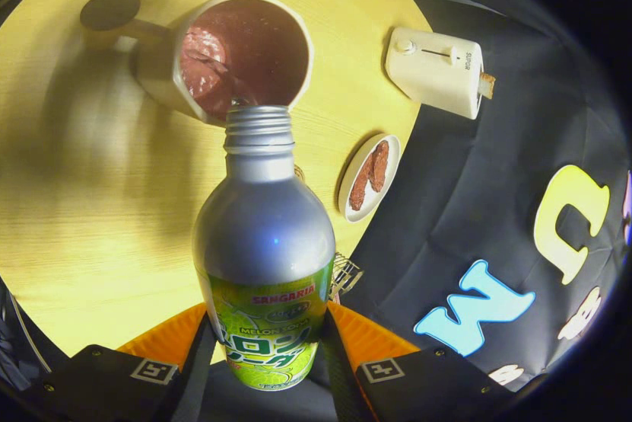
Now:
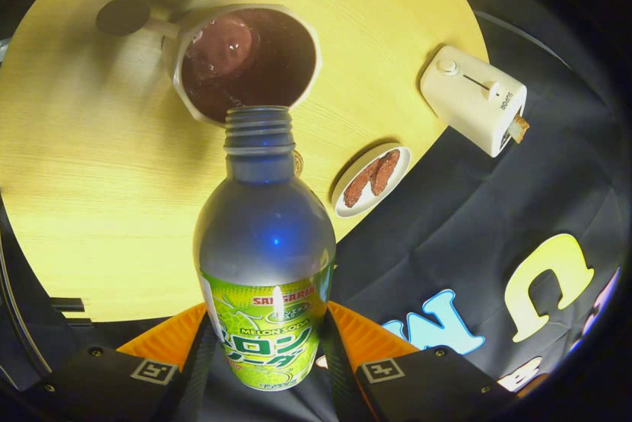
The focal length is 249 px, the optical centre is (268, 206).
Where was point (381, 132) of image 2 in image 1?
[366, 127]
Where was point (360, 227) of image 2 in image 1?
[372, 227]
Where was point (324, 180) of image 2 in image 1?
[327, 188]
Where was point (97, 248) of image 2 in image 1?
[118, 309]
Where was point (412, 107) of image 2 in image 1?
[385, 94]
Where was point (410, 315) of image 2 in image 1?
[450, 297]
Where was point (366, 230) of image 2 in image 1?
[378, 228]
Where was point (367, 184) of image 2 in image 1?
[367, 183]
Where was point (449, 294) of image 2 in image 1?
[482, 264]
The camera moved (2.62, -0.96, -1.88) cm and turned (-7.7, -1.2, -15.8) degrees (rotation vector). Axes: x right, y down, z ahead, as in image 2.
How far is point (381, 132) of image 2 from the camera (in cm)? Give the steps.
Same point in image 1: (366, 127)
Lens distortion: too large to triangulate
Depth ≈ 38.7 cm
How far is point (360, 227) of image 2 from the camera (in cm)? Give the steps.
Same point in image 1: (372, 227)
Lens distortion: too large to triangulate
Depth ≈ 74.8 cm
